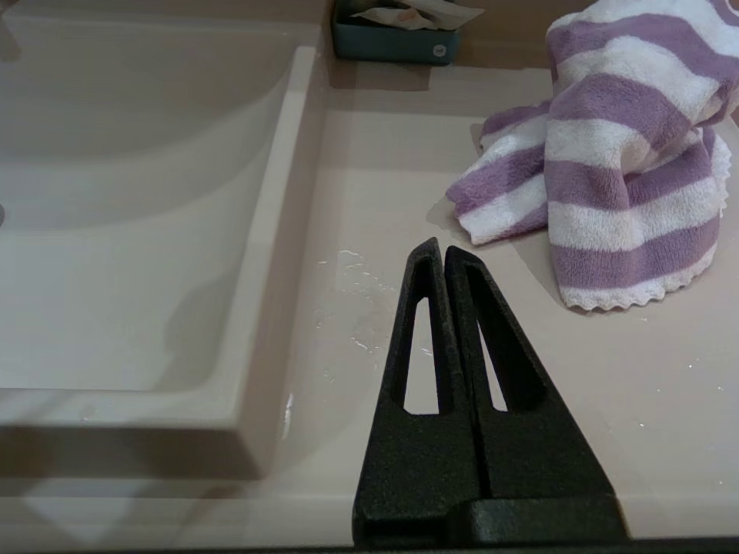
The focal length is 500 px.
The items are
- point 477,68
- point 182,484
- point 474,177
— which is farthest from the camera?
point 477,68

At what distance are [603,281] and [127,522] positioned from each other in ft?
0.921

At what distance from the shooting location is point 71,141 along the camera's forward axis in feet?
1.417

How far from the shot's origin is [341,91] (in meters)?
0.438

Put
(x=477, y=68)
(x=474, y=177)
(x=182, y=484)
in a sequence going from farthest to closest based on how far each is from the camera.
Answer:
(x=477, y=68) > (x=474, y=177) > (x=182, y=484)

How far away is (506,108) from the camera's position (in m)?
0.417

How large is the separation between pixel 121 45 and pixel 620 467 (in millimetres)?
440

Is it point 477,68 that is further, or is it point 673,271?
point 477,68

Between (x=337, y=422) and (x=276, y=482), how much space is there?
0.039m

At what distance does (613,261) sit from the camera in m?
0.289

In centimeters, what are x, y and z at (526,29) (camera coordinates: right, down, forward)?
(14.2, -22.3, 43.4)

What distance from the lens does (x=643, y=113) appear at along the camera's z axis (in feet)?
0.867

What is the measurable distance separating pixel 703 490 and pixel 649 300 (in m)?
0.115

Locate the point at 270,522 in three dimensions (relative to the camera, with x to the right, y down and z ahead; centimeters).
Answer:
(-4.4, 11.1, 22.7)

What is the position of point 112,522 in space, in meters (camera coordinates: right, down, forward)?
(-0.116, 0.111, 0.232)

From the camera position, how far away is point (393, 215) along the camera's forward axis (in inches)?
13.64

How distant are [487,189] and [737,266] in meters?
0.175

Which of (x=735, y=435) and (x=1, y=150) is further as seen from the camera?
(x=1, y=150)

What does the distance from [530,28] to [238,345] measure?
383 millimetres

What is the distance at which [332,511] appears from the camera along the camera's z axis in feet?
0.750

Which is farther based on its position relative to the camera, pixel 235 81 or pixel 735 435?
pixel 235 81

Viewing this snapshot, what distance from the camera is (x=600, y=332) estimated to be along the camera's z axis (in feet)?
0.928

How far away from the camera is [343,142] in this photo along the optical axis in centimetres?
39.6
